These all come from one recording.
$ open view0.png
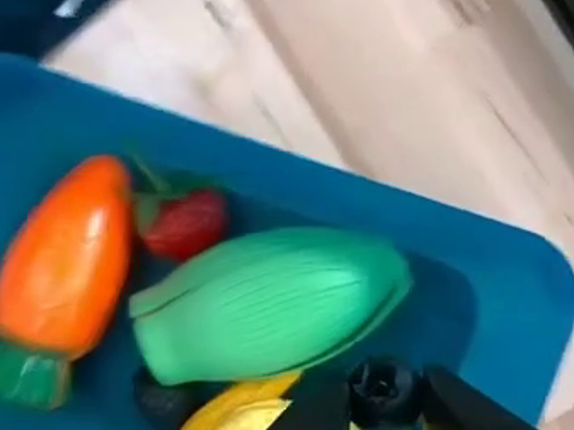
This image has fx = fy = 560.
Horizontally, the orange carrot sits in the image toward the left.
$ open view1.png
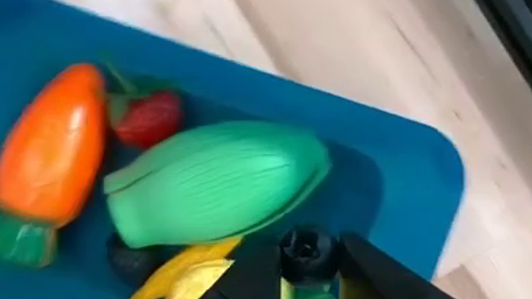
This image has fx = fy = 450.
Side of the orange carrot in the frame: left.
